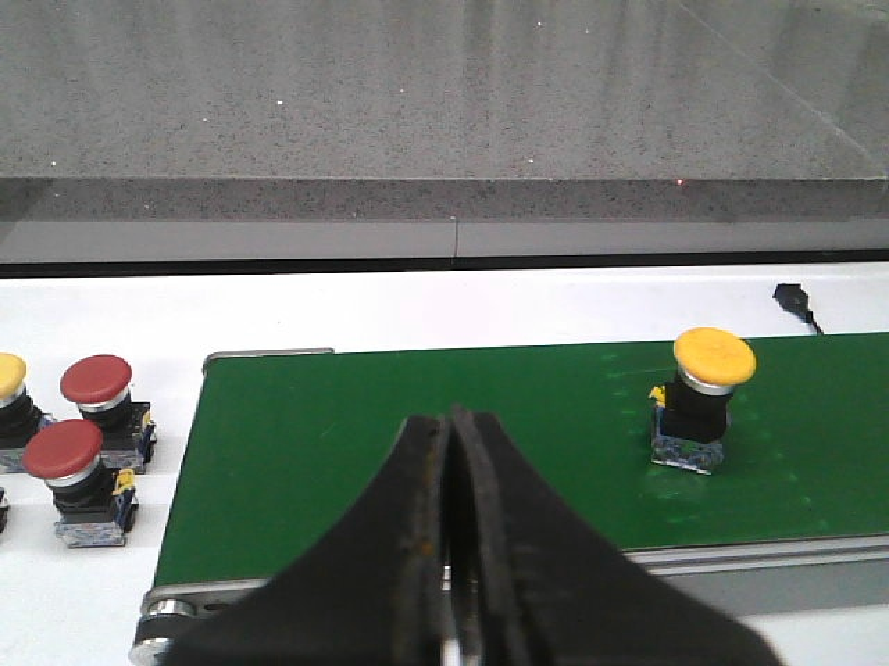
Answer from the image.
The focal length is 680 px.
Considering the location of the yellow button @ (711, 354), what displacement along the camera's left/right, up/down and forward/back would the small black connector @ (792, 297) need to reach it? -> left by 165 mm, down by 31 mm, back by 247 mm
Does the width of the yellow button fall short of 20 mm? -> no
